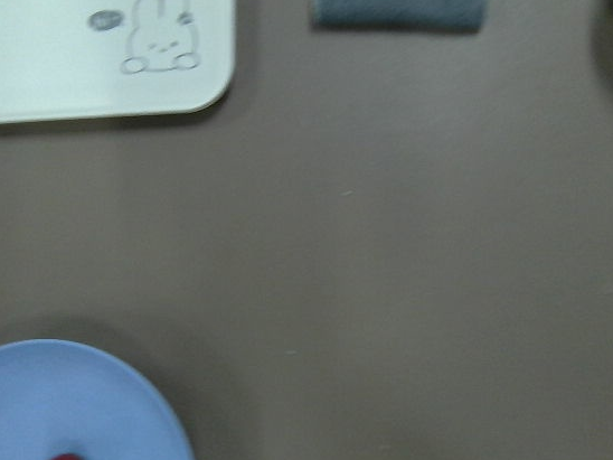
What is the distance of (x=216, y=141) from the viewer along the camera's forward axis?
15.29 inches

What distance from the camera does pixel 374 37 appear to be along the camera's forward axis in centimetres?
38.3

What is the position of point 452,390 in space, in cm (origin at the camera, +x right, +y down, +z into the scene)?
(10.0, 11.0, 35.4)

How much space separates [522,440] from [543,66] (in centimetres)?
25.9

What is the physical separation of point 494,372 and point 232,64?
287 mm

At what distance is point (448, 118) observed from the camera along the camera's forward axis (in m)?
0.373

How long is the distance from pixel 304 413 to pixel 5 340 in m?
0.233

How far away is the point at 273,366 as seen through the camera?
1.203ft

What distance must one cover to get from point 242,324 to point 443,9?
267mm

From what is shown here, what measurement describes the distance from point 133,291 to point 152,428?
0.098 metres

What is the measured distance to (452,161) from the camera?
0.370 meters

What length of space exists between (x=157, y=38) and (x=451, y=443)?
0.359 metres

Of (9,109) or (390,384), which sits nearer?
(390,384)

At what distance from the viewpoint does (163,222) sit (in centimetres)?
38.7

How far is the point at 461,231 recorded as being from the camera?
1.194 ft

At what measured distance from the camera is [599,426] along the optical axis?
34.3 centimetres

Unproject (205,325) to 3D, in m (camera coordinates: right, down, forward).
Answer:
(-0.074, 0.069, 0.375)

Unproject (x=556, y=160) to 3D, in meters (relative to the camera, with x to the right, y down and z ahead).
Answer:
(0.174, -0.048, 0.362)

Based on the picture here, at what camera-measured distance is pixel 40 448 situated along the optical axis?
369mm

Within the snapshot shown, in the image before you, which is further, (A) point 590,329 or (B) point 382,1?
(B) point 382,1

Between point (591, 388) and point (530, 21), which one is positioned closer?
point (591, 388)
